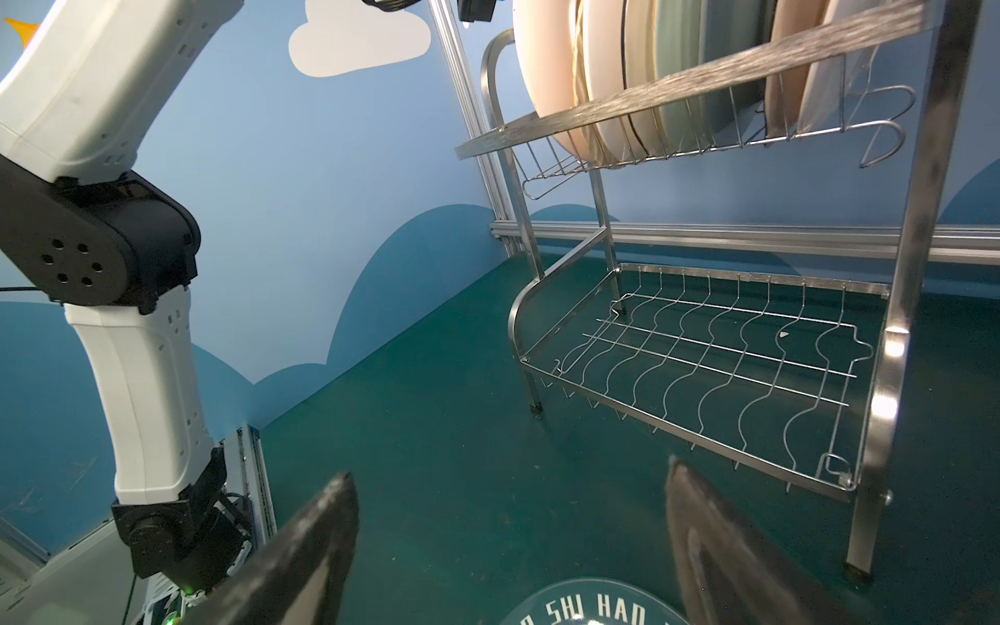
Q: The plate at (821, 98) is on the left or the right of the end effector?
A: Right.
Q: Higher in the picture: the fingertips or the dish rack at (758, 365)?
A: The dish rack at (758, 365).
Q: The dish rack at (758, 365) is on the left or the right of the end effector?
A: Right.
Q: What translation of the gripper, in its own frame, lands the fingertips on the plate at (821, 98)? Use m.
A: Right 0.174 m; up 0.087 m; forward 0.147 m.
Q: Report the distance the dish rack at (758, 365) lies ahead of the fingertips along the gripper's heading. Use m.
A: ~0.269 m.
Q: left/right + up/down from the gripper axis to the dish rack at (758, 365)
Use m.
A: Right 0.309 m; down 0.181 m.
